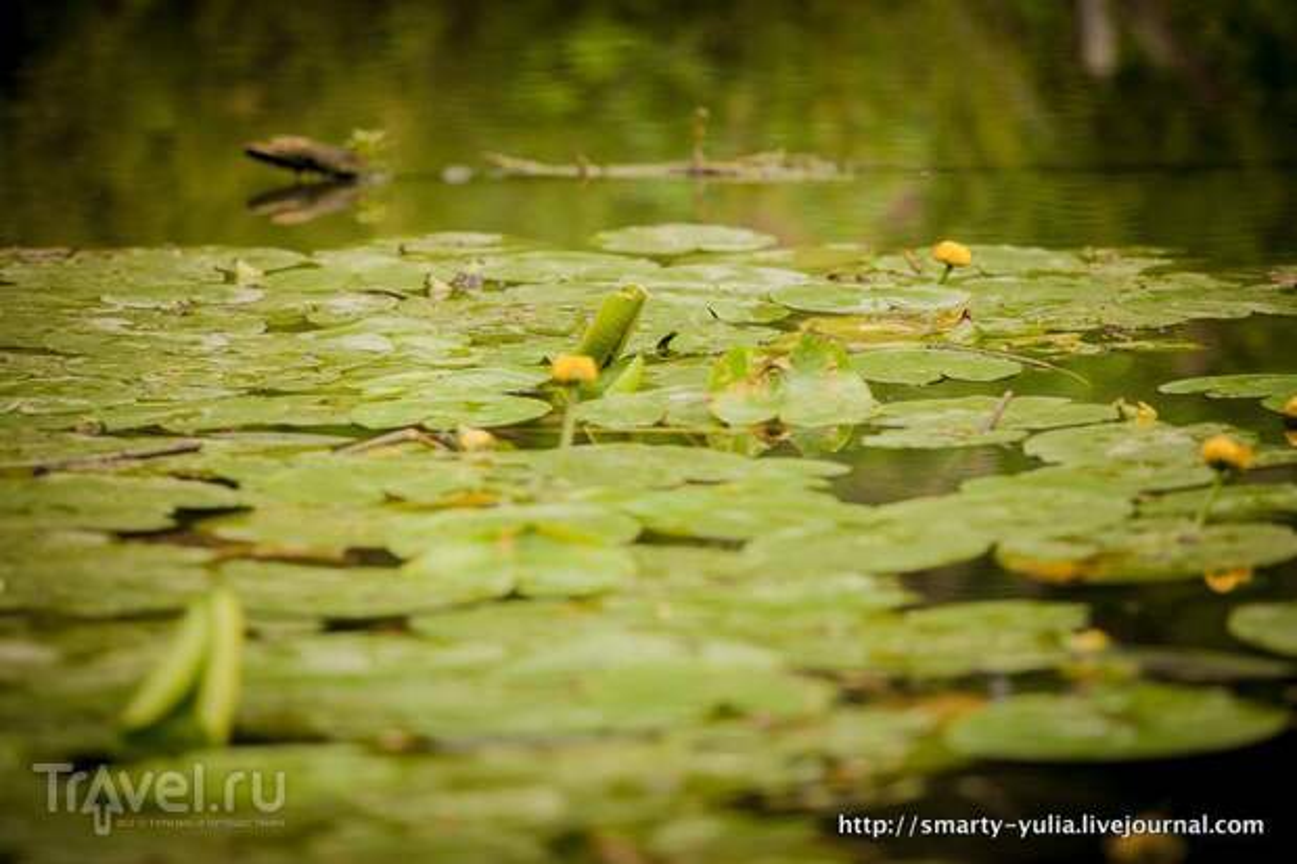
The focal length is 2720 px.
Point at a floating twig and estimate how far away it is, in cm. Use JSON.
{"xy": [118, 457], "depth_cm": 216.5}
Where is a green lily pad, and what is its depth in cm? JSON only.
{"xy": [1113, 726], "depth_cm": 163.8}
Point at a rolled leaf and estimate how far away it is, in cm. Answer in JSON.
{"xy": [220, 668], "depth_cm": 161.8}
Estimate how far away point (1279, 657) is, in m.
1.76
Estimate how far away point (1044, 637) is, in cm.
177.0
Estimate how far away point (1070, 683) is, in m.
1.71
